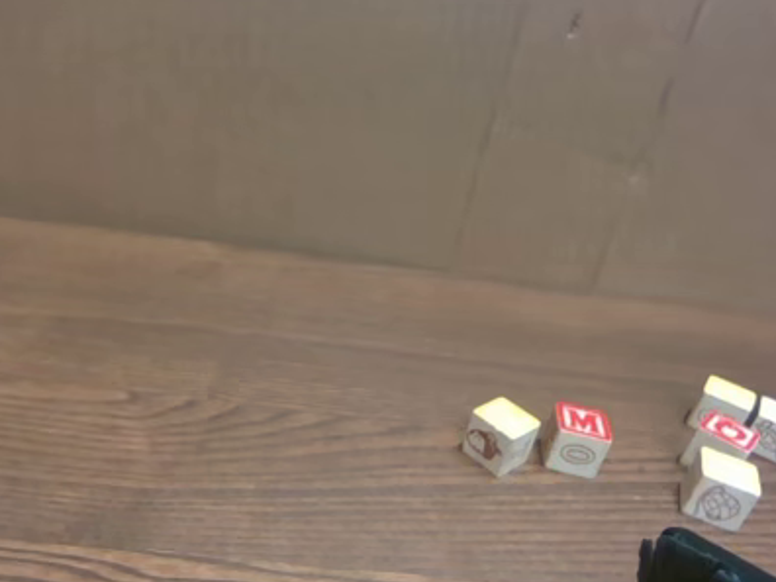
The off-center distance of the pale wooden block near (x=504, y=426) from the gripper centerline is 4.6 inches to the right.
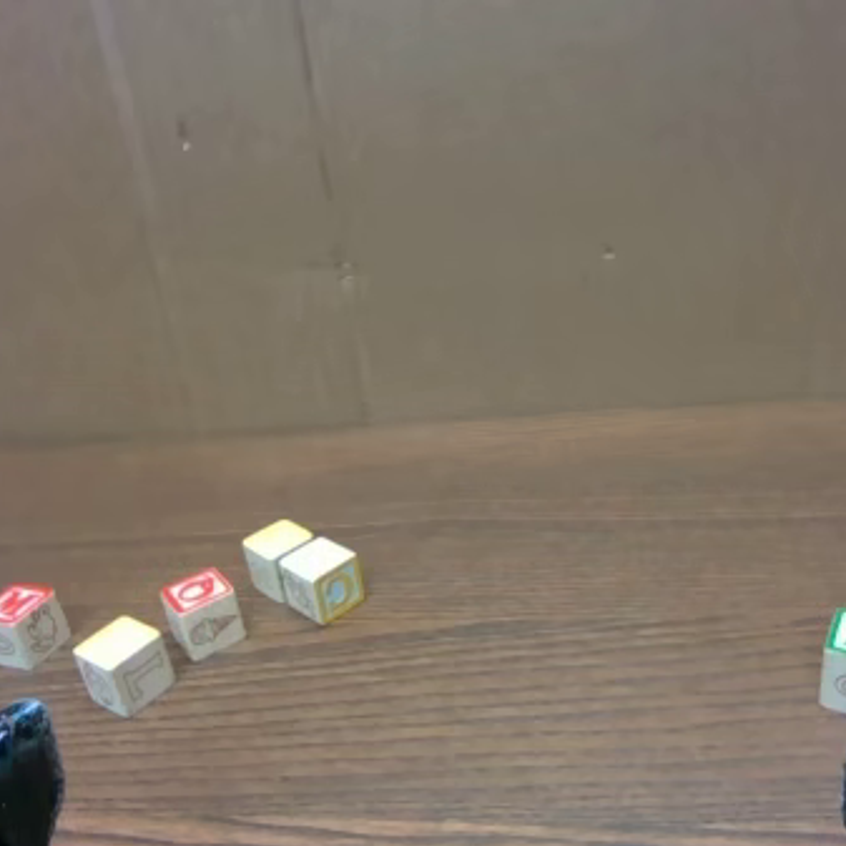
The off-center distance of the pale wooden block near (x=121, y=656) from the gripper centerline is 5.9 inches to the left.
